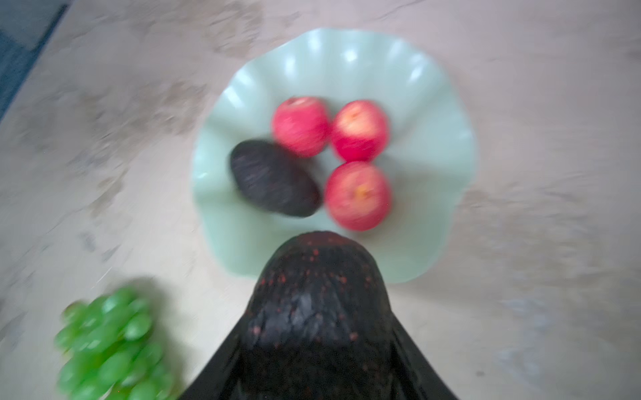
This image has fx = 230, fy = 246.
Which way does the fruit bowl at column 339, row 65 have to go in the picture to reach the dark avocado at column 274, row 184? Up or down?
A: down
B: up
A
Fingers open to 11 cm. Is the dark avocado at column 274, row 184 narrow enough for them?
A: No
B: Yes
B
